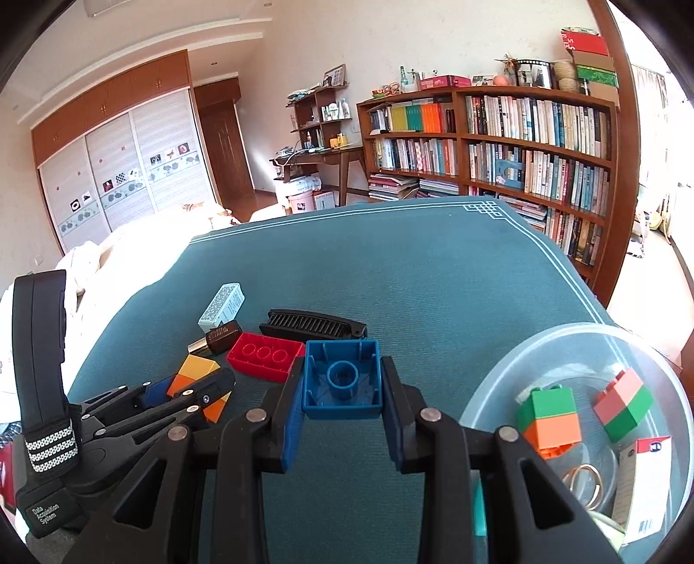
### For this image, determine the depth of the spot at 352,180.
2.05m

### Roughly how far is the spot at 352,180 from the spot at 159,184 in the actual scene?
2.33m

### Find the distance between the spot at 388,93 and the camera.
1.28m

